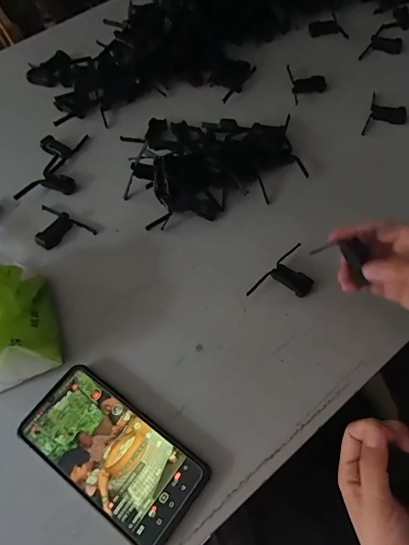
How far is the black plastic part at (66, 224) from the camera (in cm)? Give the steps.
Opposite edges: (35, 235), (96, 234)
True size ≈ 7.3 cm
Apparent size = √((96 - 35)² + (235 - 234)²) = 61 px
Focal length ≈ 390 px
Depth = focal length × true size / apparent size = 390 × 7.3 / 61 = 46.7 cm
